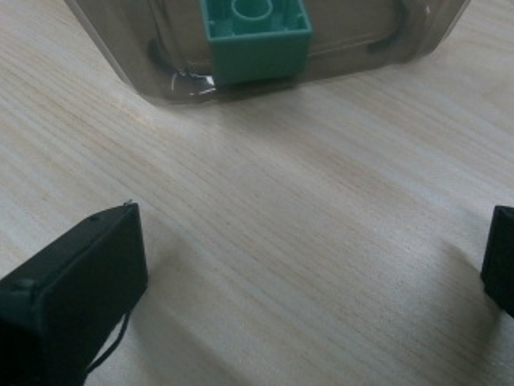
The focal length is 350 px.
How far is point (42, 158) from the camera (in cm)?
11.5
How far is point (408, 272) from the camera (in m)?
0.10
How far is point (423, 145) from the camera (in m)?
0.12
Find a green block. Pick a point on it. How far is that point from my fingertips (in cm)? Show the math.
Where the fingertips would meet: pixel (309, 213), depth ≈ 11.2 cm
Green block: pixel (257, 29), depth ≈ 10.8 cm
Forward = object depth - fingertip depth = 10.8 - 11.2 = -0.4 cm
Right of the fingertips ≈ -1.6 cm
Down from the fingertips ≈ -5.7 cm
Distance = sqrt(forward^2 + right^2 + down^2) = sqrt((-0.4)^2 + (-1.6)^2 + (-5.7)^2) = 5.9 cm
